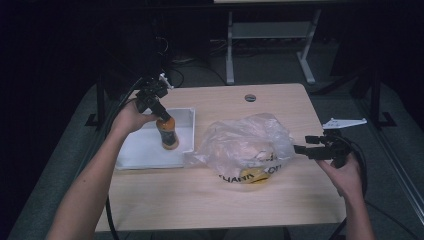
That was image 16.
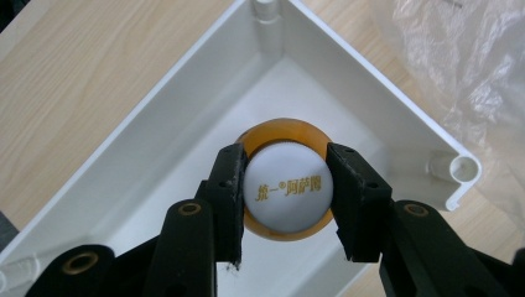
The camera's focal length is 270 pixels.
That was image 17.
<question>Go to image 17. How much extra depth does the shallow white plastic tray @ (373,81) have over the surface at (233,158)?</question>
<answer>Around 8.0 centimeters deeper.</answer>
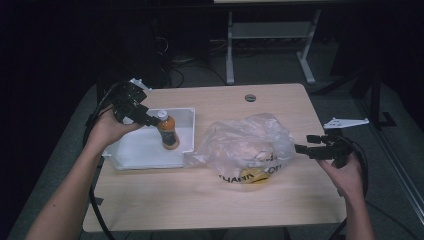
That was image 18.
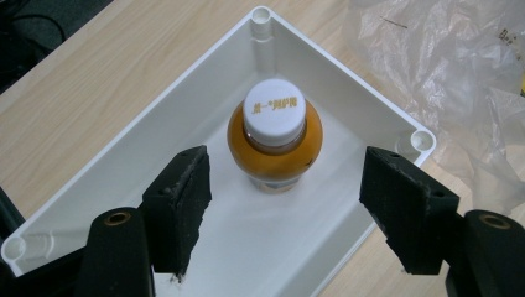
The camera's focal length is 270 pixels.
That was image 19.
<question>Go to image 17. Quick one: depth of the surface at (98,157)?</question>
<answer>Roughly 18.2 centimeters.</answer>
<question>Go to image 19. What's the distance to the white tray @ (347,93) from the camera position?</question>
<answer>Depth: 24.2 centimeters.</answer>
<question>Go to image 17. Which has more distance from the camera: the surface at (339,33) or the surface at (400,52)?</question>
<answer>The surface at (339,33) is farther.</answer>
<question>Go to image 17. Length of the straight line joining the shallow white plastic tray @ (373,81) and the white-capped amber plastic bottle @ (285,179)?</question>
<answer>My estimate is 11.9 centimeters.</answer>
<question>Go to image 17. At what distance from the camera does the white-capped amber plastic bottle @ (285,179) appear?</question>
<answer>I'd say 9.1 centimeters.</answer>
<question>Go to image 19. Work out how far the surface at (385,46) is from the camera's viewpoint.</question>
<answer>Maybe 24.5 centimeters.</answer>
